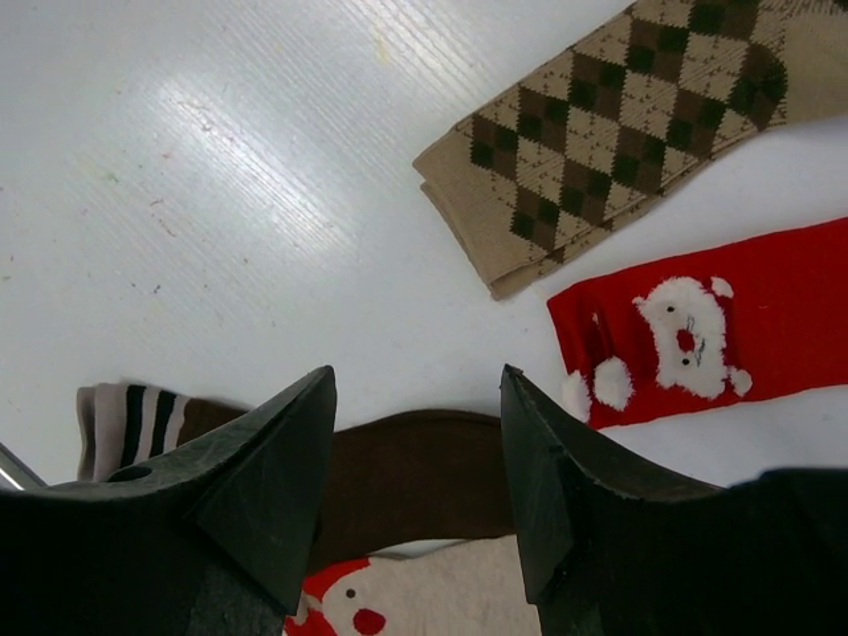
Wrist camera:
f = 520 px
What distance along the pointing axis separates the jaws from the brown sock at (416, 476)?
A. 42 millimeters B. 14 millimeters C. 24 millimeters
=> A
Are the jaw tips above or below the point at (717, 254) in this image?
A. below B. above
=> A
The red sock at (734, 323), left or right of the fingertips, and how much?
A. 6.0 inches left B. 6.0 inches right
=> B
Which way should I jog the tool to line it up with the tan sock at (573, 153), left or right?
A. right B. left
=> A
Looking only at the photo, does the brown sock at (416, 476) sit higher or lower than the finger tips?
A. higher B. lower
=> B
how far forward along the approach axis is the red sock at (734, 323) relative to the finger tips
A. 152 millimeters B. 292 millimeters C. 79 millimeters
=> C
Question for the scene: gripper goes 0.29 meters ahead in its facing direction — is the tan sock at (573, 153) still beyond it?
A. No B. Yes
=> A
